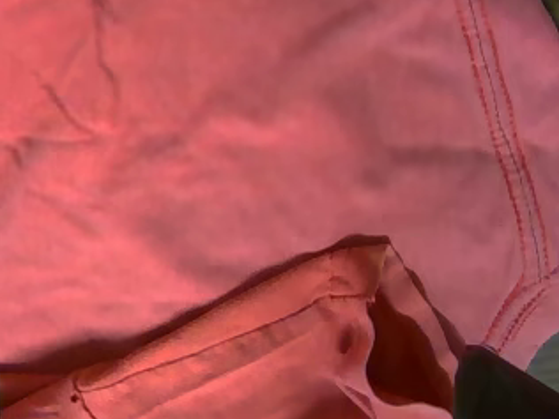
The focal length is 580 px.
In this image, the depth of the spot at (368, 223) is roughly 0.215 m.
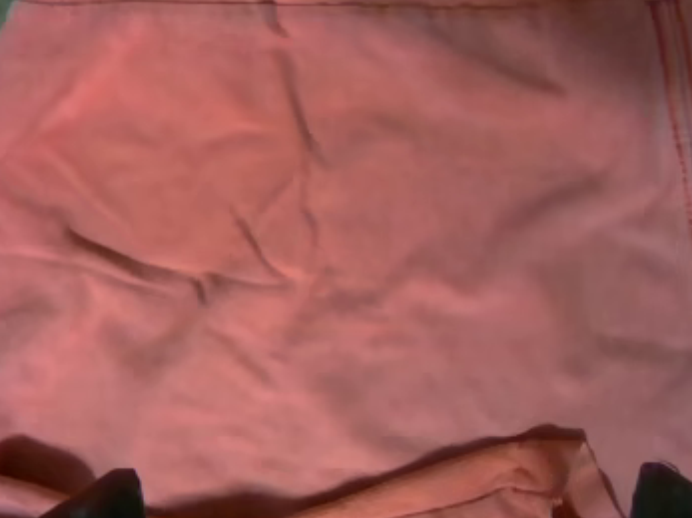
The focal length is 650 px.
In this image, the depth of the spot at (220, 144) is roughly 0.224 m.
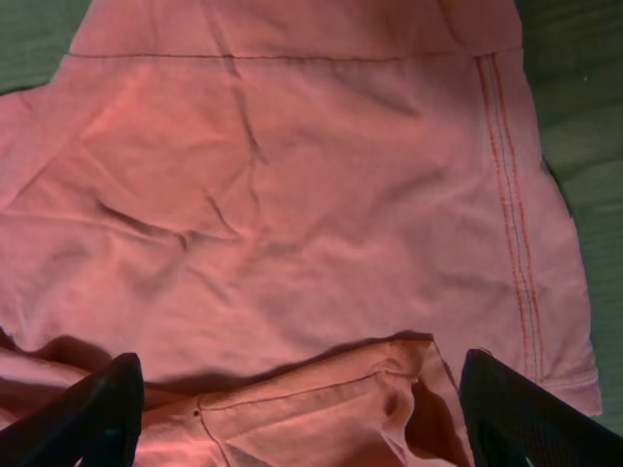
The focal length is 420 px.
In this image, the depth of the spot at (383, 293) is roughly 0.220 m.
